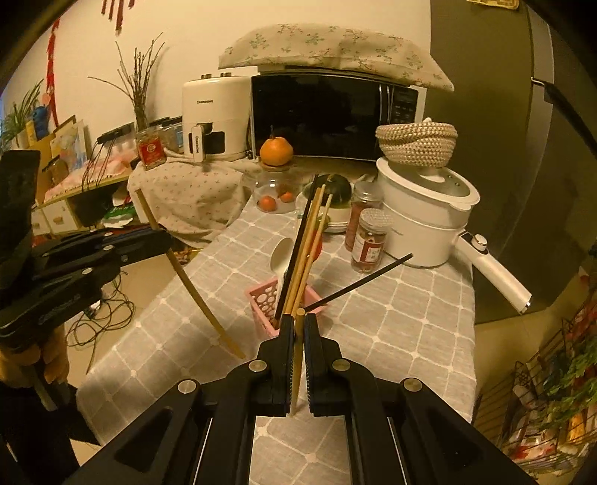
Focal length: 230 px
[INFO] depth reading for the white spoon at pixel [281, 256]: 28.7 cm
[INFO] proximity winner the spot at [236, 227] vs the white rice cooker at pixel [422, 220]: the white rice cooker at pixel [422, 220]
[INFO] the spot at [213, 294] depth from viewpoint: 39.5 cm
[INFO] the pink perforated utensil holder at pixel [266, 300] depth: 30.6 cm
[INFO] closer: the grey checked tablecloth at pixel [392, 328] or the spot at [281, 217]: the grey checked tablecloth at pixel [392, 328]
[INFO] the grey checked tablecloth at pixel [392, 328] ↔ the white spoon at pixel [281, 256] distance: 22.1 cm
